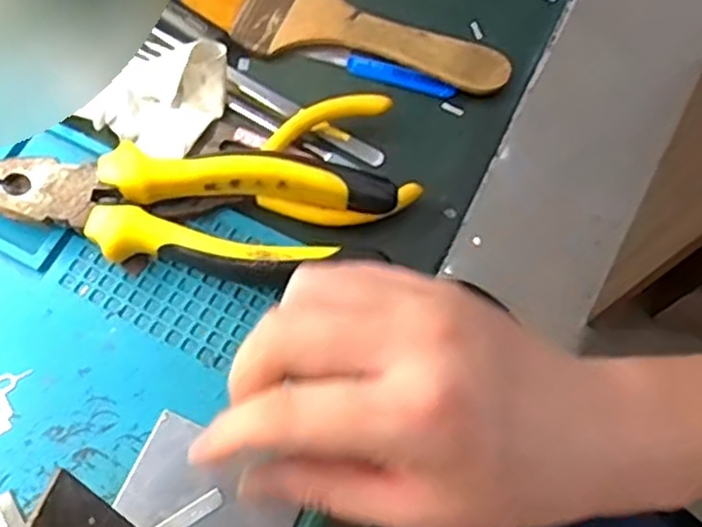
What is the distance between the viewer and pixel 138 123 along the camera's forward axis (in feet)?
1.092

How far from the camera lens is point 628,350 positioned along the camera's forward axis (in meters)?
1.119

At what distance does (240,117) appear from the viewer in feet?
1.125

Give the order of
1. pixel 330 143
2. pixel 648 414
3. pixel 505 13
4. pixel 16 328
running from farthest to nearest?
1. pixel 505 13
2. pixel 330 143
3. pixel 16 328
4. pixel 648 414

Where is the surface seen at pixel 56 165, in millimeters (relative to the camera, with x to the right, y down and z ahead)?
(-130, -44, 294)

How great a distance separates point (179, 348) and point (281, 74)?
0.153 m

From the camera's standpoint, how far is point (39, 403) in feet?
0.883

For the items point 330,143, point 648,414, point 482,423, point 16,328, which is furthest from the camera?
point 330,143

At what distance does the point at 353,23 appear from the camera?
0.368 meters

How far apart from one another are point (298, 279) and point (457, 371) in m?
0.061

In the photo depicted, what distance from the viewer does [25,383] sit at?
271 mm

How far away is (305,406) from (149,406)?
9.5 centimetres

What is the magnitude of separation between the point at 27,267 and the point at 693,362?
26.7 centimetres

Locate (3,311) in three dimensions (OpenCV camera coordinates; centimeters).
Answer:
(-15.2, 2.0, 28.4)

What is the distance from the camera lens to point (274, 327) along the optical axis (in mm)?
228

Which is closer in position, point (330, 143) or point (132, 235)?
point (132, 235)

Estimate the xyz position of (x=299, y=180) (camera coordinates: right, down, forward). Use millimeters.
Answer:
(-24, -34, 300)

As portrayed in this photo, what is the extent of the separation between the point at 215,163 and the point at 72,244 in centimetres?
7.6

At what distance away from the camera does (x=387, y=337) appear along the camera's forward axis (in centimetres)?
22.0

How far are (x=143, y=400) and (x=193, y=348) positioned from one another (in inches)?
1.22

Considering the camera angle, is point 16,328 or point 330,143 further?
point 330,143

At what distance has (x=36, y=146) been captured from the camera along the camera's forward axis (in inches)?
12.62

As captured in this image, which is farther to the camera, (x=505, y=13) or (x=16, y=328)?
(x=505, y=13)
